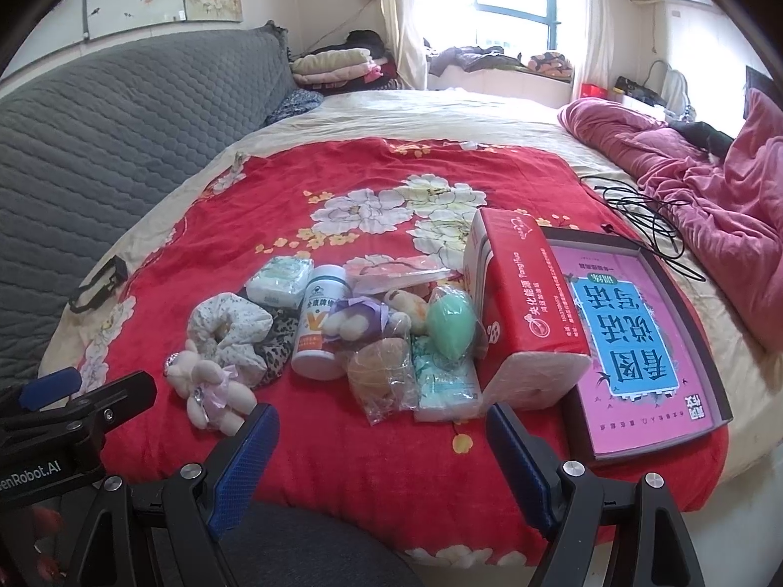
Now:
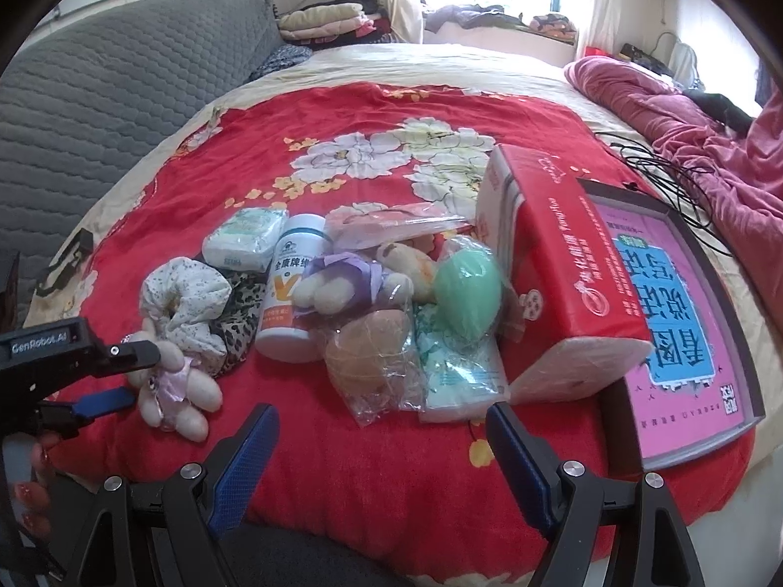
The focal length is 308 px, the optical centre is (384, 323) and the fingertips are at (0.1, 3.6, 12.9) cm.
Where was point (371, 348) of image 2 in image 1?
[380, 364]
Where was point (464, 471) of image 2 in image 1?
[449, 457]
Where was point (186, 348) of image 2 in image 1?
[235, 362]
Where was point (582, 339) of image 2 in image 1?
[526, 353]
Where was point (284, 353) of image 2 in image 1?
[314, 371]
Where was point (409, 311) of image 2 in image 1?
[408, 339]
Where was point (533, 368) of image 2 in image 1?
[495, 378]
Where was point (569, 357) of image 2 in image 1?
[519, 367]
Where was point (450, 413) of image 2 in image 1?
[437, 412]
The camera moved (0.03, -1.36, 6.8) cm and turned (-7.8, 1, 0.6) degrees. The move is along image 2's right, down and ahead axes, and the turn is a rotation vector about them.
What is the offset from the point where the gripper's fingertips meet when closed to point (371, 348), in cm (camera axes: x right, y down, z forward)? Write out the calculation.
Same point in image 1: (380, 364)
Lens distortion: small
Corrected for the turn = (380, 364) rotated by (7.8, -1, -0.6) degrees = (375, 322)
Parallax in y = 322 − 348 = -26 px
Pixels from centre = 322 − 323 = -1 px
Depth = (focal length × move down − pixels from centre × move ahead) / parallax = (308 × (-1.36) − (-1) × 6.8) / (-26) = (-418.88 − (-6.8)) / (-26) = -412.08 / (-26) = 15.8 cm
Right of the camera = (x − centre x) × depth / focal length = (371 − 384) × 15.8 / 308 = -0.7 cm
Down from the camera = (y − centre y) × depth / focal length = (348 − 323) × 15.8 / 308 = 1.3 cm
Offset = (right, down, depth) − fingertips = (-0.7, 1.3, 15.8) − (0.1, 3.6, 12.9) = (-0.8, -2.3, 2.9) cm
If I closed now, would that point be between the fingertips? no
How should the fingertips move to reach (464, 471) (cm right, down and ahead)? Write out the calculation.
Same point in image 1: (449, 457)
Lens distortion: noticeable, but triangulation still works here
Corrected for the turn = (449, 457) rotated by (7.8, -1, -0.6) degrees = (442, 409)
Parallax in y = 409 − 471 = -62 px
Pixels from centre = 409 − 323 = 86 px
Depth = (focal length × move down − pixels from centre × move ahead) / parallax = (308 × (-1.36) − 86 × 6.8) / (-62) = (-418.88 − 584.8) / (-62) = -1003.68 / (-62) = 16.2 cm
Right of the camera ≈ 4.7 cm
Down from the camera ≈ 8.7 cm
Offset = (right, down, depth) − fingertips = (4.7, 8.7, 16.2) − (0.1, 3.6, 12.9) = (4.6, 5.1, 3.3) cm
If I closed now, would that point be between the fingertips? no
